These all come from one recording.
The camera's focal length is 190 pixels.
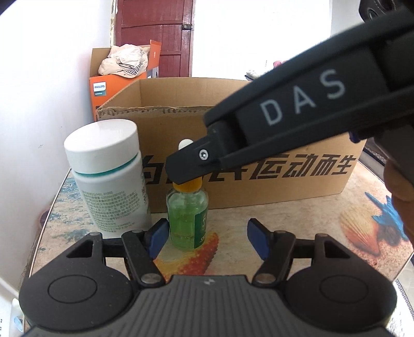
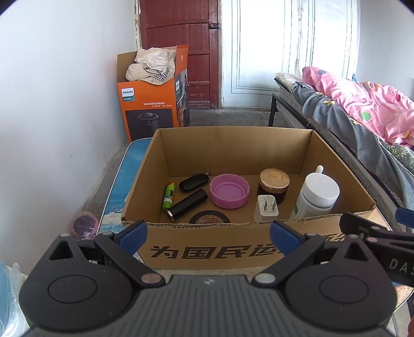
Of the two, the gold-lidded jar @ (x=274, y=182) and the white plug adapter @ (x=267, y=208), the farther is the gold-lidded jar.
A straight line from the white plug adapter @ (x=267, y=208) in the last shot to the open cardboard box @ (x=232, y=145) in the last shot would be 14.7cm long.
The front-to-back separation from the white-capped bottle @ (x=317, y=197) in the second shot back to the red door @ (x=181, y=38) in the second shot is 134.4cm.
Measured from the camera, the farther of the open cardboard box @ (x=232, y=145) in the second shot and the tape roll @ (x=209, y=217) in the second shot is the open cardboard box.
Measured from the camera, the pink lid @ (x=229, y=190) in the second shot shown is 36.5cm away.
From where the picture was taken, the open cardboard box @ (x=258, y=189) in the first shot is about 20.2cm away.
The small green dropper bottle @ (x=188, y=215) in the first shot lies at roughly 13.4cm from the camera.
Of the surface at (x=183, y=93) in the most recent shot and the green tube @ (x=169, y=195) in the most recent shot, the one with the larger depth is the surface at (x=183, y=93) in the most recent shot.
